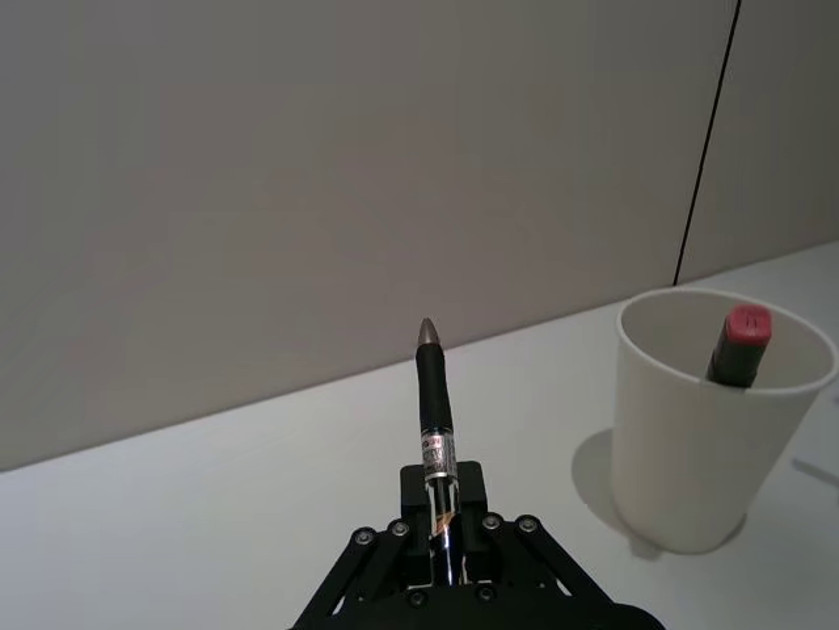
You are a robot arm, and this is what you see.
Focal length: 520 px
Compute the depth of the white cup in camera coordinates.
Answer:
~21.5 centimeters
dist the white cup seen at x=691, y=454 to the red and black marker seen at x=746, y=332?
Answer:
~7.2 centimeters
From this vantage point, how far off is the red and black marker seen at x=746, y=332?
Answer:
~16.8 centimeters
